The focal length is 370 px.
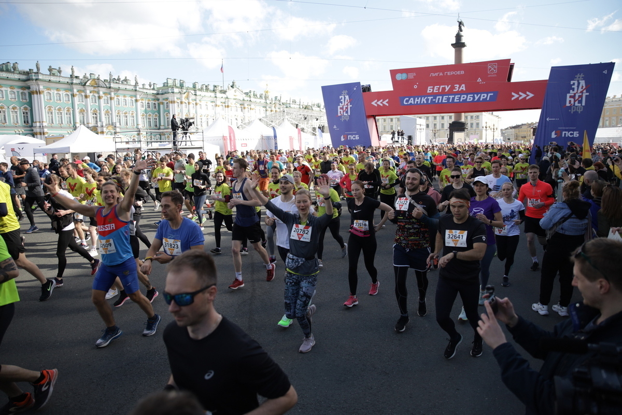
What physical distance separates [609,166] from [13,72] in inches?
3359

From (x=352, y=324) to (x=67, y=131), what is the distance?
84.8 meters

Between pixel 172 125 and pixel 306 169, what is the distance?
15.1 meters

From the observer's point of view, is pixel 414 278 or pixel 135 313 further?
pixel 414 278

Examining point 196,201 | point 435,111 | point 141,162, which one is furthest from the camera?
point 435,111

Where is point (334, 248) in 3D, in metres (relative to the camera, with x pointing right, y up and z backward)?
(0.52, -0.92, -8.36)

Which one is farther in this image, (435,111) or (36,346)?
(435,111)

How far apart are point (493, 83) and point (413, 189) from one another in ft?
54.8

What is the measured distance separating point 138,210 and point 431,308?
5.62 meters

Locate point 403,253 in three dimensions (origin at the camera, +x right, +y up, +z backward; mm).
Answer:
(1119, -555, -4492)

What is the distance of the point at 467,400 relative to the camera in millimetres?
3188

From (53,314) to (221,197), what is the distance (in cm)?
320

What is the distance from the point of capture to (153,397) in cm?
108

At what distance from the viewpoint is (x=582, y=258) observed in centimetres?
171

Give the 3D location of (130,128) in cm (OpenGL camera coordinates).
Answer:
(-3863, 1680, -7944)

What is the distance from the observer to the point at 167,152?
79.0ft

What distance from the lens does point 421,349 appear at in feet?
13.3

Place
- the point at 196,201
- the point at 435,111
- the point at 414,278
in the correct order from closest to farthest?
the point at 414,278 < the point at 196,201 < the point at 435,111

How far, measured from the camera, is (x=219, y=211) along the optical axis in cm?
745

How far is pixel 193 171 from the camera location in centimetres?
1118

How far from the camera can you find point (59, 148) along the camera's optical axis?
67.4 feet

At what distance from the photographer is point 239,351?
5.26 feet

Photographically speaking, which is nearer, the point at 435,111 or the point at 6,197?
the point at 6,197
